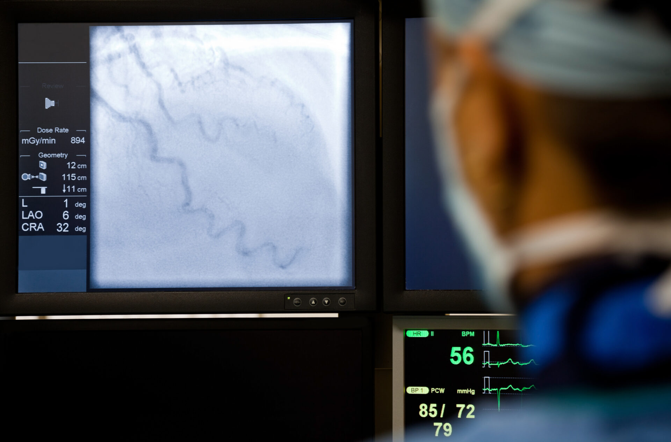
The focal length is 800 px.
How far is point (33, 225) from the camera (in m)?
0.91
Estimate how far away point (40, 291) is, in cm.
90.3
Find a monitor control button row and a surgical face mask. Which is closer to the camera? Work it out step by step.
Monitor control button row: at (318, 301), depth ~ 89.9 cm
Surgical face mask: at (468, 204), depth ~ 47.7 cm
Depths: 47.7 < 89.9
Answer: surgical face mask
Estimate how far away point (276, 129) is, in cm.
90.9
